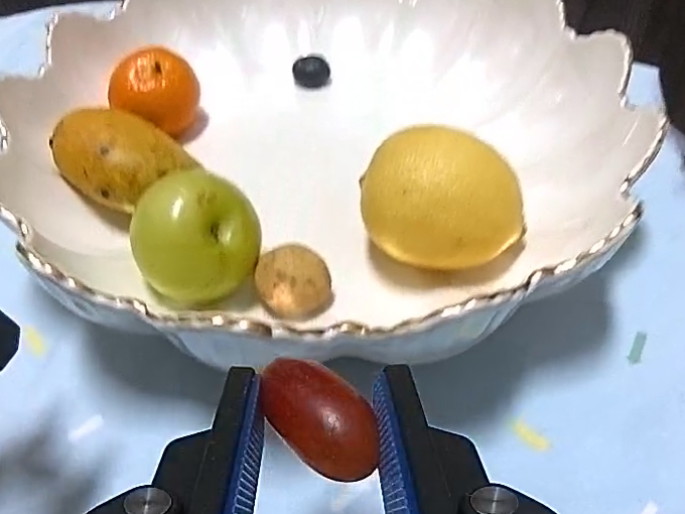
Q: Which way, right or left in the camera view, would the red oblong fruit located at (320, 416) need to slide to close the horizontal gap with the green apple?
A: Left
Q: Along the image's horizontal, which way should someone push the green apple to move it toward the red oblong fruit located at (320, 416), left or right?
A: Right
Q: With y measured upward from the image's bottom edge, which of the green apple or the red oblong fruit located at (320, 416) comes first when sorting by y descending?
A: The green apple
Q: Should the photographer's focus distance for the red oblong fruit located at (320, 416) be set farther or nearer compared with that for the green apple?
A: Nearer
